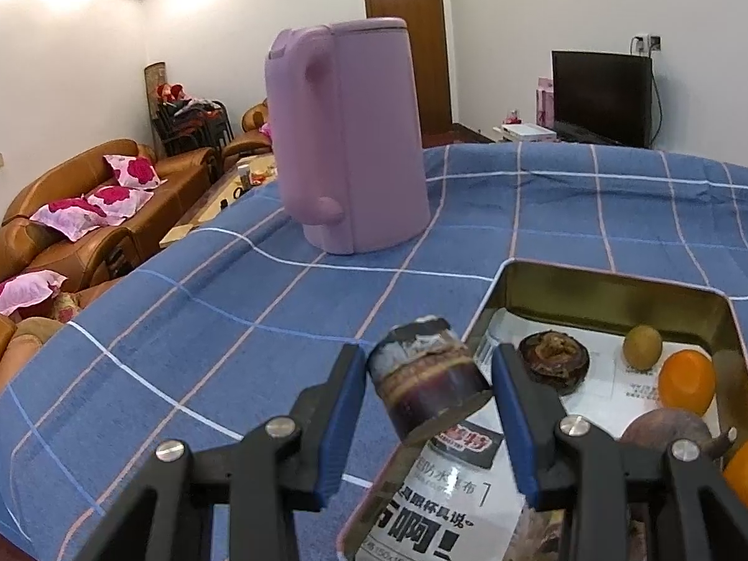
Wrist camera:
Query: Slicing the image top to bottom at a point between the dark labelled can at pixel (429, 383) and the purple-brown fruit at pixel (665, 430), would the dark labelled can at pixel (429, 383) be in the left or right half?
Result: left
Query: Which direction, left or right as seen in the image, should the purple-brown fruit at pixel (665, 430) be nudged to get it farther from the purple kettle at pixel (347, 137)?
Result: right
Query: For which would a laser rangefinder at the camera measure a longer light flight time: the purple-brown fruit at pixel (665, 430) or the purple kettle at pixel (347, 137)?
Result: the purple kettle
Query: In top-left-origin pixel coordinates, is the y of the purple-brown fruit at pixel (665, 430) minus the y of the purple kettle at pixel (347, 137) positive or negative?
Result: positive
